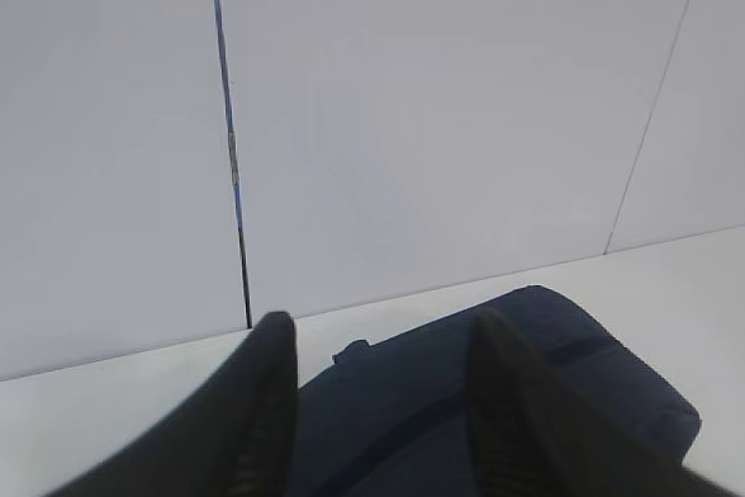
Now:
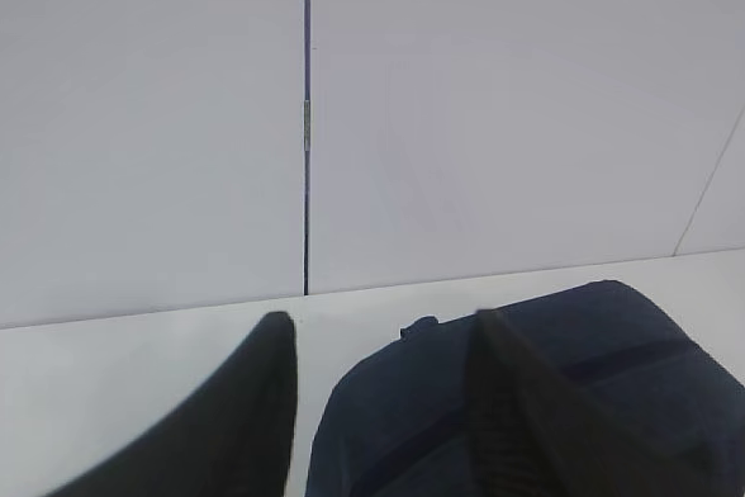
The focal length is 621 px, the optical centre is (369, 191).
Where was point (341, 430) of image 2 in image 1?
hidden
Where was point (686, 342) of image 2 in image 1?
[605, 339]
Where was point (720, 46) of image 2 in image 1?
[622, 53]
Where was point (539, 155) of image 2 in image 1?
[465, 169]
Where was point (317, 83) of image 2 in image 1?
[239, 116]
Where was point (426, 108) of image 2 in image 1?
[350, 132]
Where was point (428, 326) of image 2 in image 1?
[359, 349]
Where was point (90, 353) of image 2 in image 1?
[25, 411]
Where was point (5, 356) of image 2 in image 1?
out of view
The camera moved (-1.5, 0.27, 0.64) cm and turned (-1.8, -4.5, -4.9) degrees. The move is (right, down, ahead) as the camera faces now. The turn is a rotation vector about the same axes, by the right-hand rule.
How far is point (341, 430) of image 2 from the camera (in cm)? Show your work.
Match in image 1: hidden, so can't triangulate
Depth by eye ≈ 27.7 cm
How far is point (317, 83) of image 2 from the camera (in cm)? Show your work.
Match in image 1: (239, 116)
Lens distortion: small
With the camera's turn undone = (239, 116) rotated by (1.8, 4.5, 4.9) degrees = (296, 89)
Shift in x = 296 - 317 = -21 px
Pixels from centre = 296 - 369 = -73 px
Depth = (focal length × move right - pixels from centre × move ahead) / shift = (621 × (-1.5) - (-73) × 0.64) / (-21) = (-931.5 - (-46.72)) / (-21) = -884.78 / (-21) = 42.1 cm
